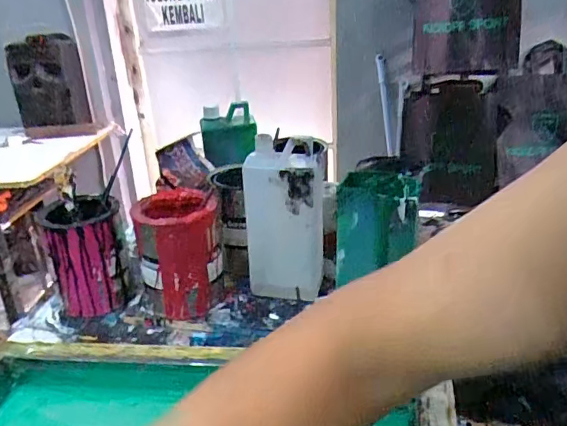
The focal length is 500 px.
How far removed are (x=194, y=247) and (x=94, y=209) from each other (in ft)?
0.614

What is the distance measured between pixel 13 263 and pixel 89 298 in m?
1.111

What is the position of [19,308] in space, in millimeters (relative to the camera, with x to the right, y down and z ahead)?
(-910, 330, 1720)

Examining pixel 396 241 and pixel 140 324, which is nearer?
pixel 396 241

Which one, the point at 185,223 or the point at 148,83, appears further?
the point at 148,83

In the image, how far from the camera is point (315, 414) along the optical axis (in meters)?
0.319

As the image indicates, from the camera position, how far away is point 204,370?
1.603 ft

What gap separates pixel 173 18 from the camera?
2.052 m

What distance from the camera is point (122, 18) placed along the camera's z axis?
2.012 meters

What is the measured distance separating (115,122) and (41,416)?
178.1 cm

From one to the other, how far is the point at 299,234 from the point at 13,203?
48.49 inches

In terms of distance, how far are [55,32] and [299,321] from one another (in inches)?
78.81

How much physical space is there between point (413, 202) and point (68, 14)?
1.813 metres

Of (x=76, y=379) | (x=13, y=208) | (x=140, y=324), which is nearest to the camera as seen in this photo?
(x=76, y=379)

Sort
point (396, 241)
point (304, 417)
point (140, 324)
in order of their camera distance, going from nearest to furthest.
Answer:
point (304, 417) < point (396, 241) < point (140, 324)

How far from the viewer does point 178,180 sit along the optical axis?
73.9 centimetres

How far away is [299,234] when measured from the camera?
67.7cm

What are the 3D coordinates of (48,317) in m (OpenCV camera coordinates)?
(-0.329, 0.145, 0.696)

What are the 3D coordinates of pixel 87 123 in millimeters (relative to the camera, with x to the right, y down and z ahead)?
(-811, -369, 2052)

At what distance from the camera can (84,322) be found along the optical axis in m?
0.678

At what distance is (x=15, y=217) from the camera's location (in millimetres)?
1562

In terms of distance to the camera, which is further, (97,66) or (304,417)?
(97,66)

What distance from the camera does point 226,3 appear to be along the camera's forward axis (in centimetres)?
203.7
